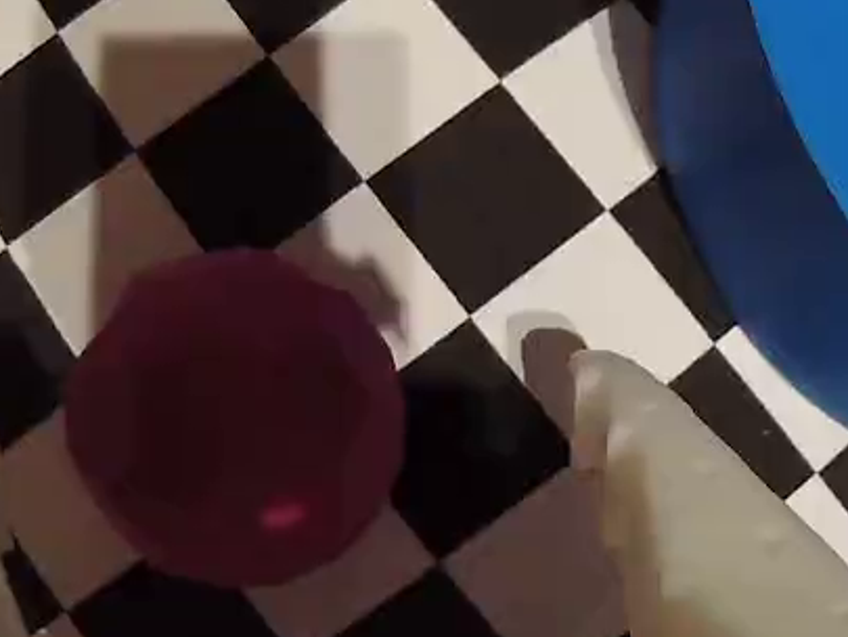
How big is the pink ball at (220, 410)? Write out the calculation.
Physical span ≈ 3.1 cm
Edges: (100, 332), (378, 512)
Span in pixels = √((378 − 100)² + (512 − 332)²) = 331 px
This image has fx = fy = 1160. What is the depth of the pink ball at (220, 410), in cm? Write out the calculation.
Depth = focal length × physical span ÷ span in pixels = 1160 × 3.1 ÷ 331 = 10.9 cm
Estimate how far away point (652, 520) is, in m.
0.090
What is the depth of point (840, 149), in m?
0.138
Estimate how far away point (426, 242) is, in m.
0.133
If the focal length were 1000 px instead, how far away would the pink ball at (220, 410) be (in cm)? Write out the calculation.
Depth = focal length × physical span ÷ span in pixels = 1000 × 3.1 ÷ 331 = 9.4 cm
